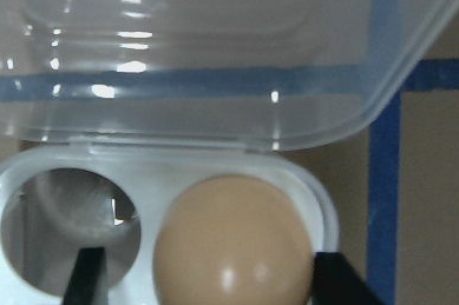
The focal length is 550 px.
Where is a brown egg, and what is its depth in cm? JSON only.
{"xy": [234, 266], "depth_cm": 12.3}
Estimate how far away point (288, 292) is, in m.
0.12
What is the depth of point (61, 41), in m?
0.17
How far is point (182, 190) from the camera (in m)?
0.14
